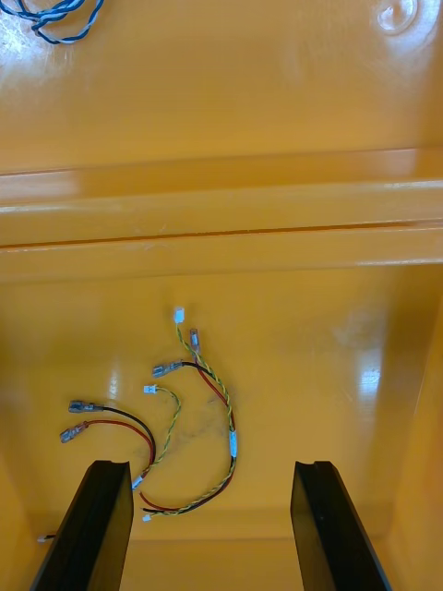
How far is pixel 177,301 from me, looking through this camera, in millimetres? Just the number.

212

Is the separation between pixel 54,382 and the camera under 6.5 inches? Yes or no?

No

